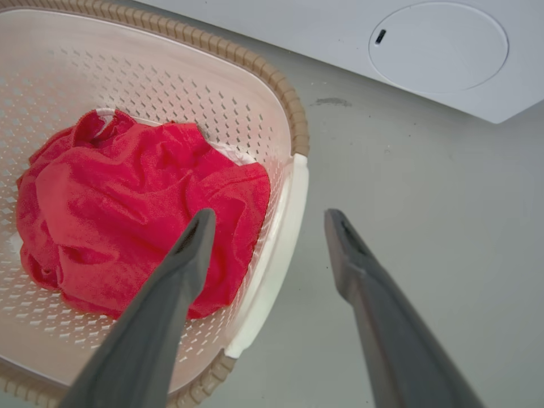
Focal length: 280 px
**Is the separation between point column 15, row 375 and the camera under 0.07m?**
No

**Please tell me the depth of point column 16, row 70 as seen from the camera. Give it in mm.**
Around 260mm.

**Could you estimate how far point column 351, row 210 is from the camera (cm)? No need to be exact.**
34cm or so.

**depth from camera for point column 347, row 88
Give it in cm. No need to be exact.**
It's about 37cm away.

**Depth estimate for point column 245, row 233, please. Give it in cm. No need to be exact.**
I'd say 28cm.

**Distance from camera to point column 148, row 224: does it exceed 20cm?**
Yes

